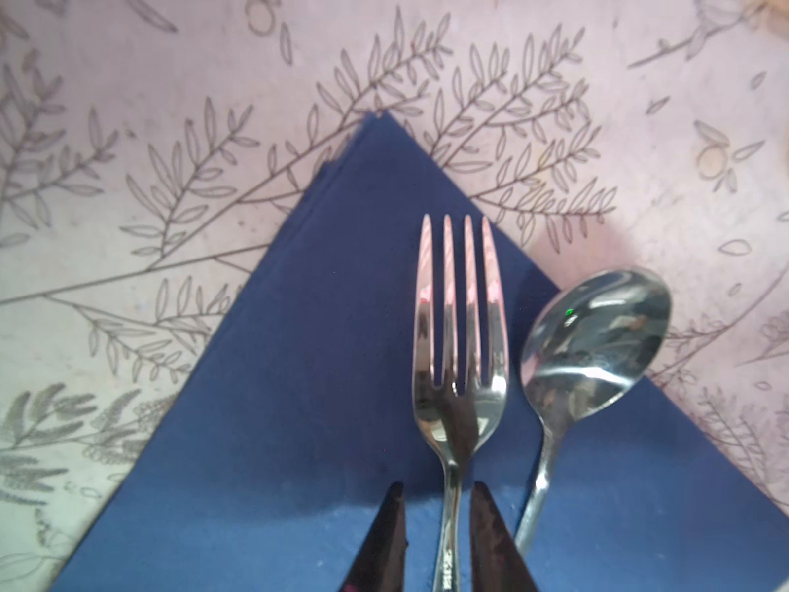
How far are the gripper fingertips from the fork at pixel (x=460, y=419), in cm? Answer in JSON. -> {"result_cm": 2.7}
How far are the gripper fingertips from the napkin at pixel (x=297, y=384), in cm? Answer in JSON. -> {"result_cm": 5.0}
